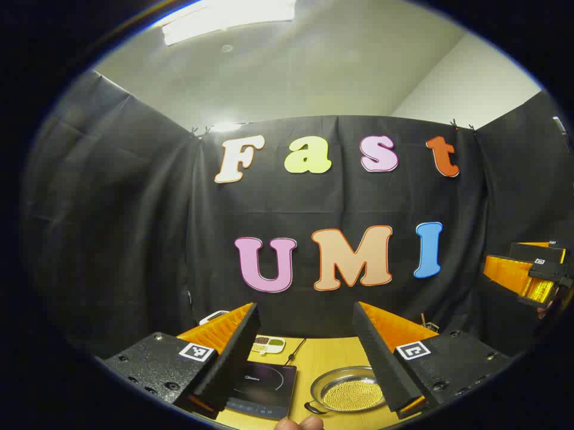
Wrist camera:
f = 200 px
closer to camera: the spot at pixel (406, 329) or the spot at pixel (321, 165)?
A: the spot at pixel (321, 165)
B: the spot at pixel (406, 329)
-> B: the spot at pixel (406, 329)
closer to camera: the worktop at (329, 358) or the spot at pixel (344, 117)?
A: the spot at pixel (344, 117)
B: the worktop at (329, 358)
-> B: the worktop at (329, 358)
closer to camera: the spot at pixel (159, 152) or the spot at pixel (295, 106)?
A: the spot at pixel (159, 152)
B: the spot at pixel (295, 106)
-> A: the spot at pixel (159, 152)
The spot at pixel (281, 251) is how far from the camera?
A: 18.5 in
B: 31.3 in
-> B: 31.3 in
Camera distance of the spot at pixel (344, 178)?
A: 17.0 in
B: 31.2 in
-> B: 31.2 in
How far is the spot at pixel (321, 165) located from the spot at pixel (159, 152)?
A: 32.4 in
B: 90.2 in
C: 150.3 in
D: 54.1 in
-> A: 32.4 in
